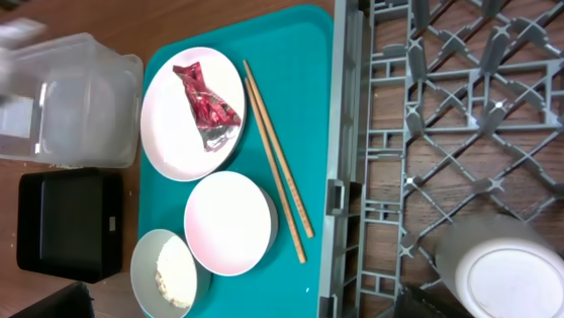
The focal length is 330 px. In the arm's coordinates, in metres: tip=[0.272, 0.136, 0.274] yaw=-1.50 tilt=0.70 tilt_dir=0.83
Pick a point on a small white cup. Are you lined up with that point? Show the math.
Small white cup: pixel (505, 286)
Spot straight below the gripper: (379, 229)
Error right in the image ~ 0.084 m
Error up in the image ~ -0.020 m
Image right, in the arm's axes = (cos(yaw), sin(yaw)) = (cos(-1.50), sin(-1.50)) = (0.071, -0.997)
Image up, in the arm's axes = (-sin(yaw), cos(yaw)) = (0.997, 0.071)
Move = error right * image right + error up * image up = 0.084 * (0.071, -0.997) + (-0.020) * (0.997, 0.071) = (-0.014, -0.085) m
Goal = tip + move = (0.272, 0.136) + (-0.014, -0.085) = (0.258, 0.051) m
Distance to move = sqrt((-0.014)**2 + (-0.085)**2) = 0.086 m
Lined up (within 0.02 m)? 0.086 >= 0.02, so no
